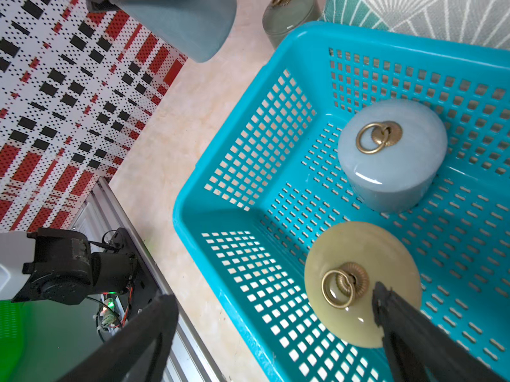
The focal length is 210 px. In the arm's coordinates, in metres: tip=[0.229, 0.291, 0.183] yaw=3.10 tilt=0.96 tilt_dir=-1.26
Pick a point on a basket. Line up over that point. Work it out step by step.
Basket: pixel (488, 234)
Going straight down, the gripper lands at: (321, 303)
Error right in the picture: about 0.138 m
Error up in the picture: about 0.054 m
Picture right, in the arm's axes = (cos(yaw), sin(yaw)) = (cos(3.10), sin(3.10)) = (-0.999, 0.042)
Picture up, in the arm's axes = (-sin(yaw), cos(yaw)) = (-0.042, -0.999)
Move = error right * picture right + error up * picture up = 0.138 * (-0.999, 0.042) + 0.054 * (-0.042, -0.999) = (-0.140, -0.048) m
Target = tip + move = (0.229, 0.291) + (-0.140, -0.048) = (0.089, 0.243) m
Distance to move = sqrt((-0.140)^2 + (-0.048)^2) = 0.148 m
Already lined up (within 0.02 m)? 0.148 >= 0.02, so no
